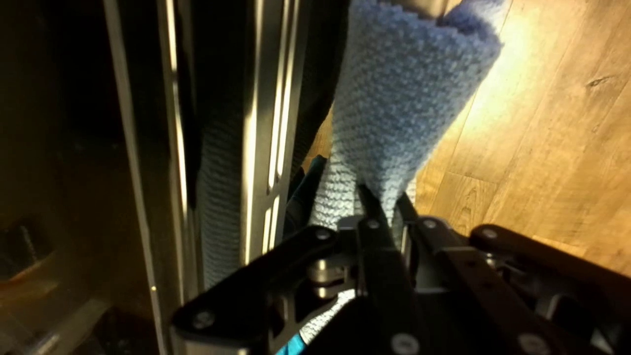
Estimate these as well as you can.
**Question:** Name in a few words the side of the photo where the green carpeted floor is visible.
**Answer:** Right side, but it's a wooden floor.

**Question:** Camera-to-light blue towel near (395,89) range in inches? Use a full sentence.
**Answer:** The camera's distance to the light blue towel near (395,89) comes out to 5.5 inches.

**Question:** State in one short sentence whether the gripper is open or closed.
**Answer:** The gripper is closed on the cloth.

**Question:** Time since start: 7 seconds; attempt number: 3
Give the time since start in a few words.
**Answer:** 7 seconds

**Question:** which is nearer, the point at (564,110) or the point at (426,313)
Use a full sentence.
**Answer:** Of the point at (564,110) and the point at (426,313), the shallower in depth is the point at (426,313).

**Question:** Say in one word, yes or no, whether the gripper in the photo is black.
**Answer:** Yes

